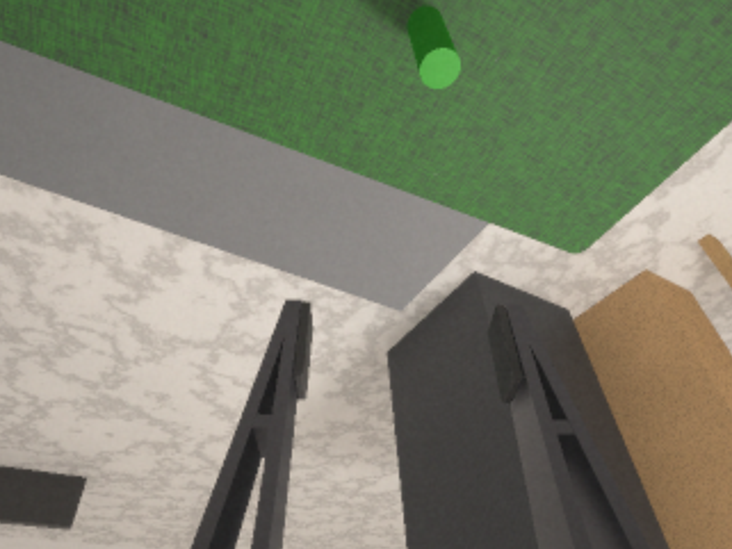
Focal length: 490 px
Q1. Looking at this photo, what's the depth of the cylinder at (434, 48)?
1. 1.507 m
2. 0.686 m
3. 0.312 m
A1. 3.

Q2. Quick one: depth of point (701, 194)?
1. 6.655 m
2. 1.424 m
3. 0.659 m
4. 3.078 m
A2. 2.

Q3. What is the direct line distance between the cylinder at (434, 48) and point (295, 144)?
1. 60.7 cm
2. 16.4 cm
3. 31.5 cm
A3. 2.

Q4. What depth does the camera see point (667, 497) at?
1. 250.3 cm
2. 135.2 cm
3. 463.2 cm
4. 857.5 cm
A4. 2.

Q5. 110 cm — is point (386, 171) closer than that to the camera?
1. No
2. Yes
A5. 2.

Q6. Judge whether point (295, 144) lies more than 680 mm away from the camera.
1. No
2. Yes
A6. 1.

